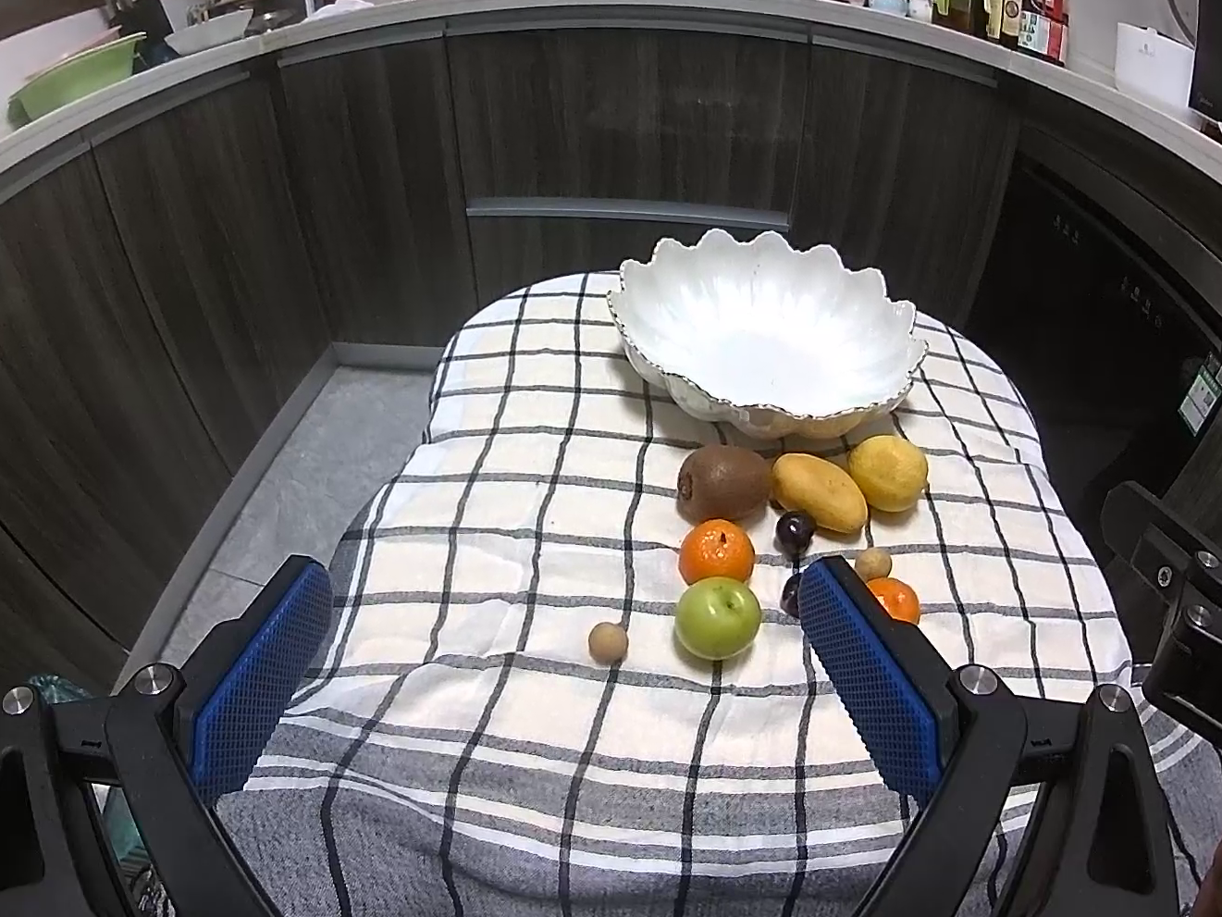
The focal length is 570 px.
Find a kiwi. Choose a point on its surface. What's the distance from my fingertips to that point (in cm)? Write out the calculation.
Where the fingertips would meet: pixel (563, 546), depth ~ 13.1 cm
Kiwi: pixel (722, 483), depth ~ 35.4 cm
Forward = object depth - fingertip depth = 35.4 - 13.1 = 22.3 cm
Right of the fingertips ~ 10.2 cm
Down from the fingertips ~ 2.0 cm
Distance = sqrt(forward**2 + right**2 + down**2) = sqrt(22.3**2 + 10.2**2 + 2.0**2) = 24.6 cm
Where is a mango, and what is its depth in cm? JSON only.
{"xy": [820, 492], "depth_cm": 35.7}
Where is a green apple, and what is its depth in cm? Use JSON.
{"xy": [716, 617], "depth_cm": 28.0}
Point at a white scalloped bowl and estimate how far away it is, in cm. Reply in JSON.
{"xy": [767, 335], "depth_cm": 54.2}
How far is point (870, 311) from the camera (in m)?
0.498
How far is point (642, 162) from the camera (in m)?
0.907
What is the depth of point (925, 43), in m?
0.638
